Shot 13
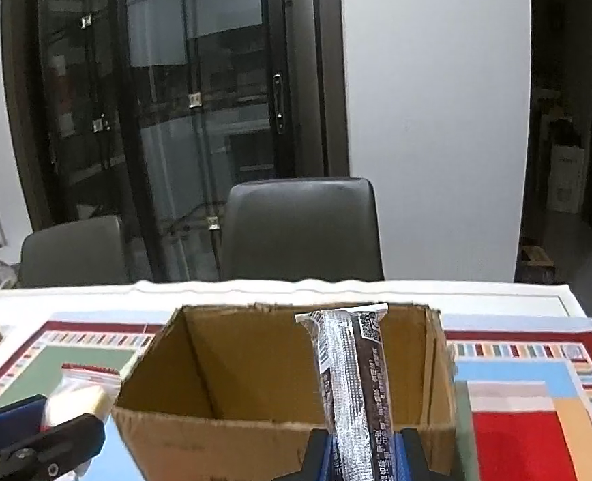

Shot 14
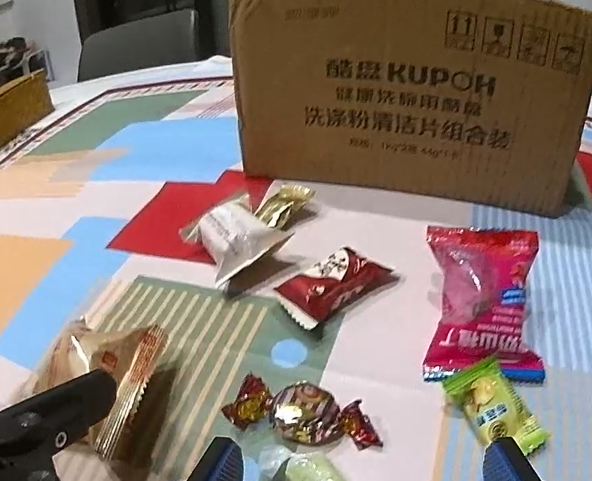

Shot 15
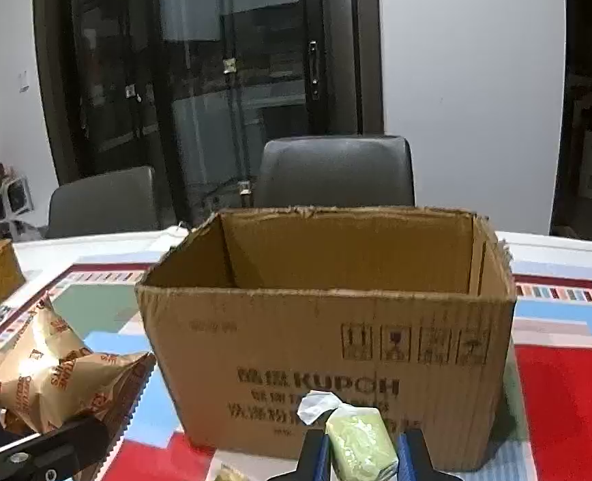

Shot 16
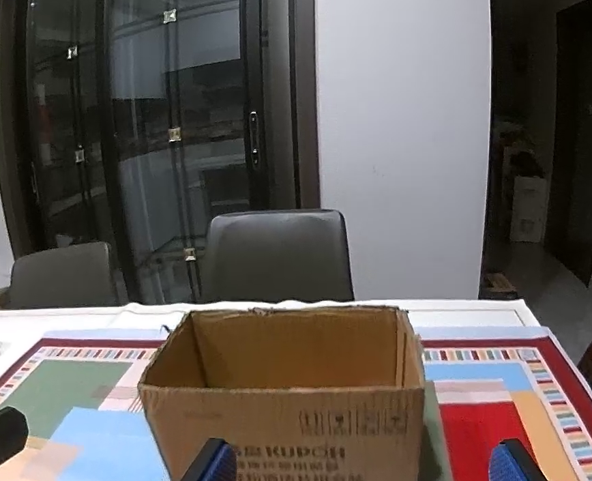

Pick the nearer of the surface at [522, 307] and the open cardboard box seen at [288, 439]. the open cardboard box seen at [288, 439]
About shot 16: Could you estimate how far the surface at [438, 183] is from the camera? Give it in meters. 1.41 m
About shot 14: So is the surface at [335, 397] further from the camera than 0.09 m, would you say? yep
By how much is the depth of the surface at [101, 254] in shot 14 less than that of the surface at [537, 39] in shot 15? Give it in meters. 0.80 m
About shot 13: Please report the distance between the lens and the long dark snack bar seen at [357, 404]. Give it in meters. 0.11 m
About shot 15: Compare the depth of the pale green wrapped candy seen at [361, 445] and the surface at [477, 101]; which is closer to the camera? the pale green wrapped candy seen at [361, 445]
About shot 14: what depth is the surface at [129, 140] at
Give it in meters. 0.46 m
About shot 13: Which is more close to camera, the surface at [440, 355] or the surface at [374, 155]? the surface at [440, 355]
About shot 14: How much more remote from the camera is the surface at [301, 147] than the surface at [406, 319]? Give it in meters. 0.09 m
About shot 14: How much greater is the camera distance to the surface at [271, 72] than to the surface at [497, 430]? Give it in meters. 0.13 m
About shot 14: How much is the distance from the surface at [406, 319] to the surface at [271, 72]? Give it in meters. 0.18 m
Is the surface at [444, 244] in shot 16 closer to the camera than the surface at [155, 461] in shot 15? nope
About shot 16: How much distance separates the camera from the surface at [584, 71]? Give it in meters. 2.41 m
